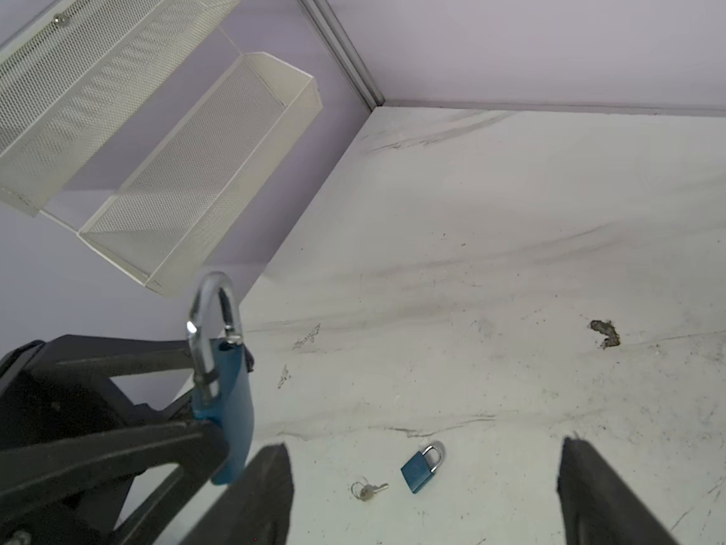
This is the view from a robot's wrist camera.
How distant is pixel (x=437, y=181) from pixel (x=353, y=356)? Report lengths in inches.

10.3

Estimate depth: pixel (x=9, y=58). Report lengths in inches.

19.5

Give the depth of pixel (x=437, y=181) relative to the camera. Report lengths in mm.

618

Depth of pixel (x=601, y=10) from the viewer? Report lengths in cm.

43.0

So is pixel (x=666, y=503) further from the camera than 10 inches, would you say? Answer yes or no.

yes

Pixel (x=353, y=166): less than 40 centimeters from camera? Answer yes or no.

no

